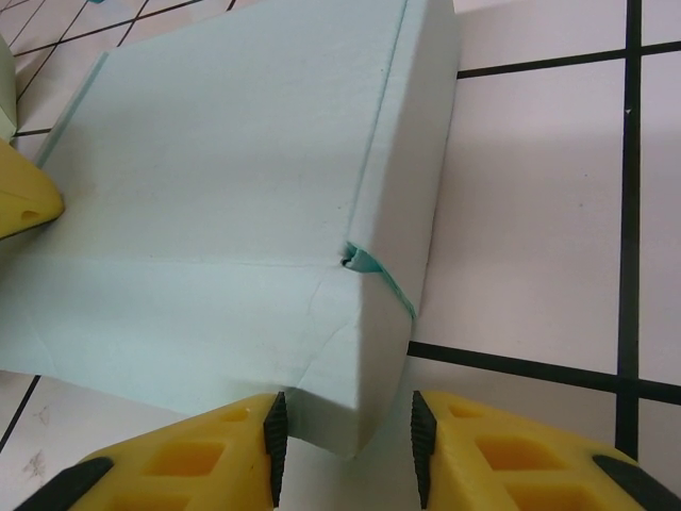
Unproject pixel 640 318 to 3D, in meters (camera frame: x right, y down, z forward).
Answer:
(0.068, 0.013, 0.094)

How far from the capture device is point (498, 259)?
4.49 inches

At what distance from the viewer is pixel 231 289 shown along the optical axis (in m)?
0.10

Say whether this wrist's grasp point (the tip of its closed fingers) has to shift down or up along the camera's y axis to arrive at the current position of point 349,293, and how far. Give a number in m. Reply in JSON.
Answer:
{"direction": "up", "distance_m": 0.028}

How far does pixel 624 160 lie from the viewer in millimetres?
112

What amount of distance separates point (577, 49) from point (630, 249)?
7.3 cm

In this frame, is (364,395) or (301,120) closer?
(364,395)

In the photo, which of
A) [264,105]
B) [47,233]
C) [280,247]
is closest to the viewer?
[280,247]

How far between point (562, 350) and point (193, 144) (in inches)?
4.46

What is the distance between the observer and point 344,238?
0.284 ft

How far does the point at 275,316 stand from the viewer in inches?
3.50

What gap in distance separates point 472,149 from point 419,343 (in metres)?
0.07

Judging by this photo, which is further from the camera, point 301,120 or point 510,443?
point 301,120

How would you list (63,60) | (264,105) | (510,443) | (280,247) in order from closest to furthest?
(510,443) < (280,247) < (264,105) < (63,60)

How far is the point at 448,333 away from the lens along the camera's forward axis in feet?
0.36

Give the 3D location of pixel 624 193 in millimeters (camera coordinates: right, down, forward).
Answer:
(74, -17, 108)

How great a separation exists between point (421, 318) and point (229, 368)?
2.07 inches

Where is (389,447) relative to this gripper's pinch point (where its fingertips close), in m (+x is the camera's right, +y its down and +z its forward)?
(0.010, 0.012, 0.011)

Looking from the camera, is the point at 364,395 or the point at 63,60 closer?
the point at 364,395

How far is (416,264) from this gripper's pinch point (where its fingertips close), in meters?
0.04

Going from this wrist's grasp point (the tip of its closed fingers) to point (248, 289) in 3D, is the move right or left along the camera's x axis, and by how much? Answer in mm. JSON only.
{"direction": "left", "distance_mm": 22}

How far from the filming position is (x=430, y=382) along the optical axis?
107mm

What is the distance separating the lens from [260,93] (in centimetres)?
12.1

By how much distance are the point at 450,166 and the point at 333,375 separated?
0.266 ft

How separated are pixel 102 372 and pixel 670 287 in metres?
0.15

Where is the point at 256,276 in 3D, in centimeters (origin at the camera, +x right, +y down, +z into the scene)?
(-1.8, 0.4, 9.2)

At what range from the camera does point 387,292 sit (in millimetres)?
94
